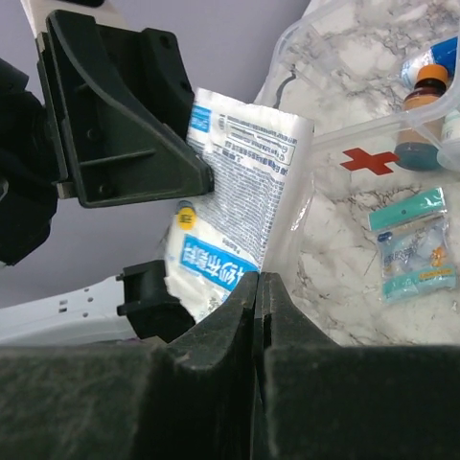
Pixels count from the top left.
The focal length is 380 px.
Any idea how wide the teal-topped packet at column 411, row 227 is?
a) 3 cm
b) 6 cm
b)
What's the depth of the teal-topped packet at column 411, row 227 in this frame?
a) 23 cm
b) 57 cm
c) 36 cm
c)
how far is the teal-topped packet at column 411, row 227 from the red cross at column 362, row 160 in real life
a) 8 cm
b) 12 cm
a)
